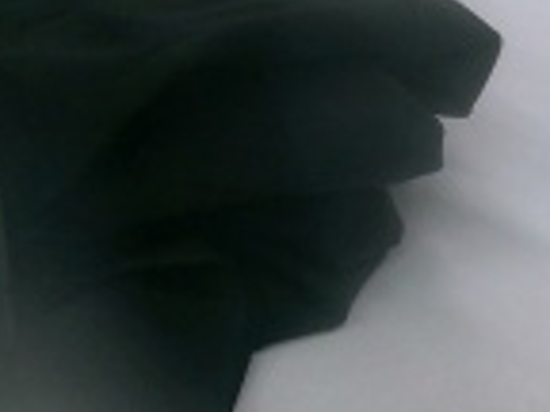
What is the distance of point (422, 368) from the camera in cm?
18.7

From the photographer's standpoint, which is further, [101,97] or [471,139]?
[471,139]

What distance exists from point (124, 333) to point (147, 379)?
0.037 feet

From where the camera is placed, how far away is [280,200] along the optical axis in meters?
0.19

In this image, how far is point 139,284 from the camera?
0.18 meters

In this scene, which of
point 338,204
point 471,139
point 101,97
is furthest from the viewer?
point 471,139

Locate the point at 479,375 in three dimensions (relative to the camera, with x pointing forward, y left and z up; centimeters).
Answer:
(18.4, -4.5, -3.7)

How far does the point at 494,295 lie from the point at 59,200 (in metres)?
0.10

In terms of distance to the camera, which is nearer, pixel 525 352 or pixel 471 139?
pixel 525 352

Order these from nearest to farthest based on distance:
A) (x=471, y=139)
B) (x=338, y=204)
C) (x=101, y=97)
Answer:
1. (x=101, y=97)
2. (x=338, y=204)
3. (x=471, y=139)

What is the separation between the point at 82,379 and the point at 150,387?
0.01 m

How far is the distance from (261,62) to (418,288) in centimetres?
7.0

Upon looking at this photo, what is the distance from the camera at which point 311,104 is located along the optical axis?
0.18 metres

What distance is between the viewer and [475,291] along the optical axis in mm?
204

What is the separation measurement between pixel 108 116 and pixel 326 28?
52mm

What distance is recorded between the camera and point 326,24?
0.18 meters

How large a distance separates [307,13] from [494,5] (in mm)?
176

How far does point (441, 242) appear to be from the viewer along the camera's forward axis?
0.717ft

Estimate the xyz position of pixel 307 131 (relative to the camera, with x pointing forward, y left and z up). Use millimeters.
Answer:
(182, -7, 17)

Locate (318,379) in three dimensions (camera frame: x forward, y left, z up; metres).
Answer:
(0.185, -0.010, -0.038)

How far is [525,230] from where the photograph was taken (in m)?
0.22

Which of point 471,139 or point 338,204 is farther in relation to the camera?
point 471,139

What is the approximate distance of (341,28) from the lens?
7.23 inches
